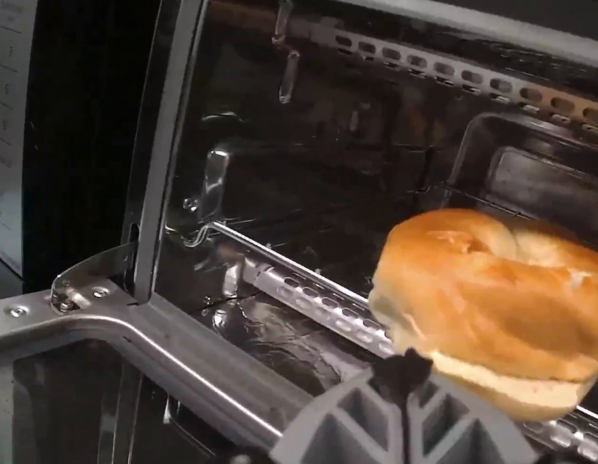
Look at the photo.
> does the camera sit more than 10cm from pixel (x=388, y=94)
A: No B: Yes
B
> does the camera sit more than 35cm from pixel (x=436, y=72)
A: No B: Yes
A
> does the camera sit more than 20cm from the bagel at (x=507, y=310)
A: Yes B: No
B
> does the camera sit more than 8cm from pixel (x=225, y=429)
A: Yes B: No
A
